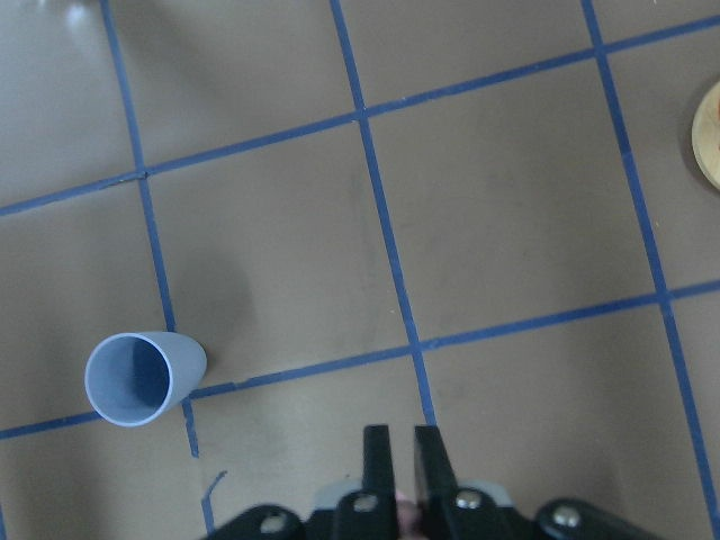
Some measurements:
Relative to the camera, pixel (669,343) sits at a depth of 48.9cm.
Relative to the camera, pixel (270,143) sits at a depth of 54.0cm.
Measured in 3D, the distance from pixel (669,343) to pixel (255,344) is 40.3cm.
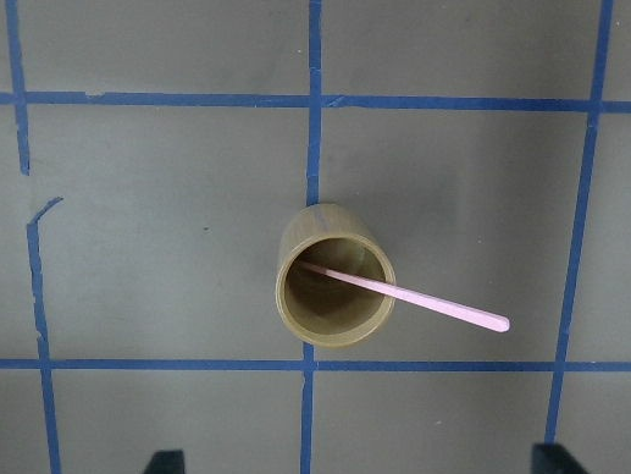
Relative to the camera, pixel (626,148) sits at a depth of 49.3cm.
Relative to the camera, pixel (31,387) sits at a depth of 52.9cm.
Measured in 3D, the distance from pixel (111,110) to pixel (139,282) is 15.1cm.
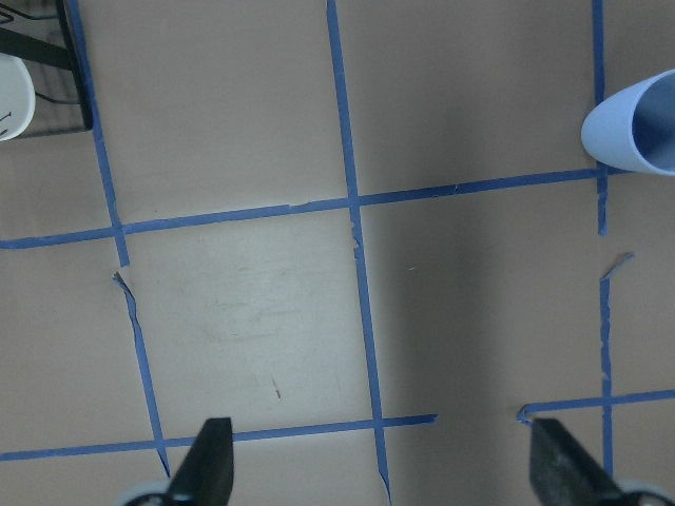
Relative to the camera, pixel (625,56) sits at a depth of 44.9cm.
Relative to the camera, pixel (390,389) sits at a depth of 51.6cm.
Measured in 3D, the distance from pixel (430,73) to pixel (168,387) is 41.8cm.
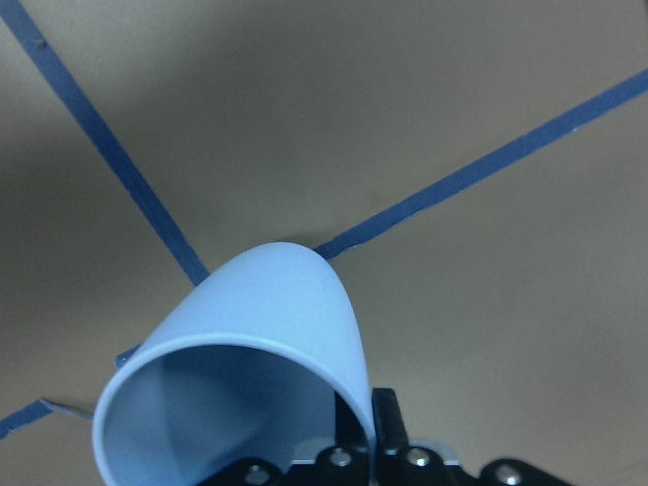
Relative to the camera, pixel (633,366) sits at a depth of 26.3cm.
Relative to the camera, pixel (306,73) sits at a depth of 20.5cm.
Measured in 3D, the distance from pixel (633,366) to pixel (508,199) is 12.6cm.
